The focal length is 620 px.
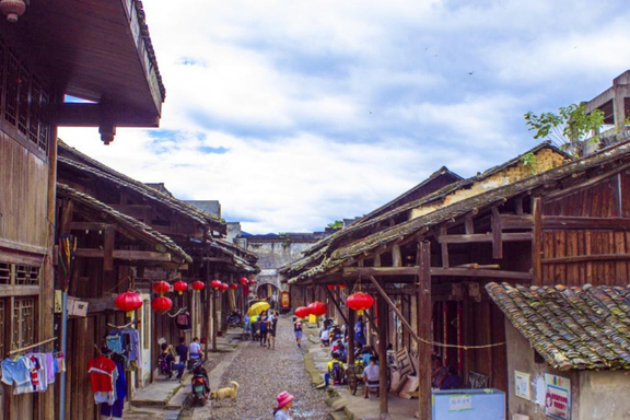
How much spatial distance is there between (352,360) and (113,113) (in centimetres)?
1176

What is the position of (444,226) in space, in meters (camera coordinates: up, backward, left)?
(-0.31, -11.12, -2.30)

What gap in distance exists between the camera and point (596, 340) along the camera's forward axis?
9389 millimetres

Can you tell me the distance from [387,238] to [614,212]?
4.45 meters

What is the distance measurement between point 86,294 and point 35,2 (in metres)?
6.62

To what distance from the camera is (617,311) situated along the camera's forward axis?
10340 millimetres

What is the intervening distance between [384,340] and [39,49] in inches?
375

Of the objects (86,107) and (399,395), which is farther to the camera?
(399,395)

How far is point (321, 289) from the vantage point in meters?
43.0

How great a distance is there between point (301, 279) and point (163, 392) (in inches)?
266

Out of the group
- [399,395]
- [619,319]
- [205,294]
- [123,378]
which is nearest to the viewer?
[619,319]

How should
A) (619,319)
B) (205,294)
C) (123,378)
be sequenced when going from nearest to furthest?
(619,319) → (123,378) → (205,294)

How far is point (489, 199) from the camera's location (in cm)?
1103

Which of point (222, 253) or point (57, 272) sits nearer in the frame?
point (57, 272)

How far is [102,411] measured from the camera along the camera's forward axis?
12.7 metres

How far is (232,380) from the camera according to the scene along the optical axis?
2190cm

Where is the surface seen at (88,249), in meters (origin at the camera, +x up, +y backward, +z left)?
(-0.69, -10.66, 3.91)

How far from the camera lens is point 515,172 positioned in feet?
64.9

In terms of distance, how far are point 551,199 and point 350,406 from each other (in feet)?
25.4

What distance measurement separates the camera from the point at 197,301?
28167mm

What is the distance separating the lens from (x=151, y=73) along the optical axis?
9.22 metres

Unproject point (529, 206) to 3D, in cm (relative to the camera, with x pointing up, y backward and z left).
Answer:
(6, -1166, -398)

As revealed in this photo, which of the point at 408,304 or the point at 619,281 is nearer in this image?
the point at 619,281
